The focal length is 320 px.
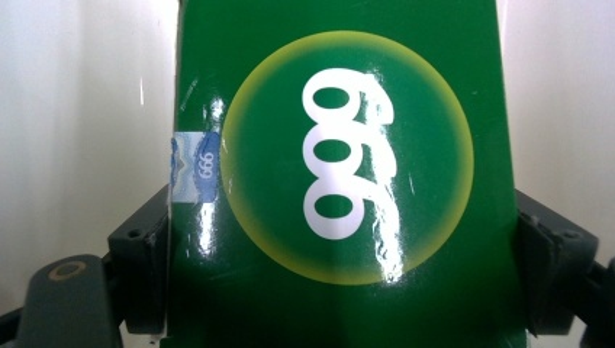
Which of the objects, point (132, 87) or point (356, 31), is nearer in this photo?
point (356, 31)

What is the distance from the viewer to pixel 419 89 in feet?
0.252

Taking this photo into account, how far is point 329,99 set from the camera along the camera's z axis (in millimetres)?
76

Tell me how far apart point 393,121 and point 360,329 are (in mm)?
49

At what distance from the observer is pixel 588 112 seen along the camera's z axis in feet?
0.682

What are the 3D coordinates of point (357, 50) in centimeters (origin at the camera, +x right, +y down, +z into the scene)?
(1.3, -3.1, 7.7)

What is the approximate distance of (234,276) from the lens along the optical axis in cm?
7.2

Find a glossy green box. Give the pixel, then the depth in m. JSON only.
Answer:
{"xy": [341, 174], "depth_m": 0.074}

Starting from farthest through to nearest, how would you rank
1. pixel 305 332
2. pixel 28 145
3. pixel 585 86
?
pixel 585 86
pixel 28 145
pixel 305 332

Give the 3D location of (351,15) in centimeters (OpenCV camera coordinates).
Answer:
(1.1, -4.0, 7.8)

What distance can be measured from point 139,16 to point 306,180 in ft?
0.497

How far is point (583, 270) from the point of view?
0.065m

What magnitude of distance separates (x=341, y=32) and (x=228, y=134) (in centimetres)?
3.8

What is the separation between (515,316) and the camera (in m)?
0.072

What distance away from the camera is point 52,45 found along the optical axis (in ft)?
0.522

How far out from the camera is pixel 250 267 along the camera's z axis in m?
0.072

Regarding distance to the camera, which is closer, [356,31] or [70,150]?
[356,31]
